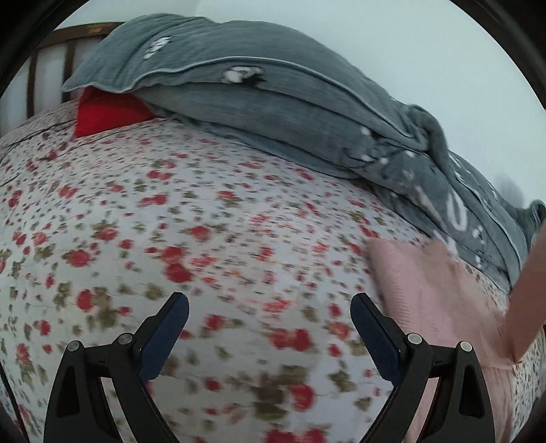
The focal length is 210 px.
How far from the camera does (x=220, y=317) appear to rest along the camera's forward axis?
13.9 cm

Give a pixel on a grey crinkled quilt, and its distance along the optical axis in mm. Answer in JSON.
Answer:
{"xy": [273, 102], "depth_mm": 315}

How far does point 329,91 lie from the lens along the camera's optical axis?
28.7cm

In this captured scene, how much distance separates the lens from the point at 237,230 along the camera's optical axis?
21.2 centimetres

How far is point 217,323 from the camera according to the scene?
0.441ft

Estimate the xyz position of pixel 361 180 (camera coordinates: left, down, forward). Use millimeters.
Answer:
(-219, -135, 452)

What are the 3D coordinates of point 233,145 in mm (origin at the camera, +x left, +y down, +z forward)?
(73, -186, 396)

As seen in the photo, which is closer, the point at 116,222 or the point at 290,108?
the point at 116,222

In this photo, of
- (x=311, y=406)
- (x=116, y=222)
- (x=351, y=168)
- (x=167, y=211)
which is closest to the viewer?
(x=311, y=406)

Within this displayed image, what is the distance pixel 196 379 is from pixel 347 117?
1.352 feet

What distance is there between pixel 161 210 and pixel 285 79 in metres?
0.29

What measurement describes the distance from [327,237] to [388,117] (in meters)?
0.31

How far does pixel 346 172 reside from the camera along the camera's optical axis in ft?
1.32

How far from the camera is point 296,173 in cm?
36.7

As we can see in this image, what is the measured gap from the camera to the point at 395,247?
23.1cm

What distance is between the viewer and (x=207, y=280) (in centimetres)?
15.9

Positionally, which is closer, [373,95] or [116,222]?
[116,222]

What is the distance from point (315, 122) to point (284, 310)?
31.7 centimetres
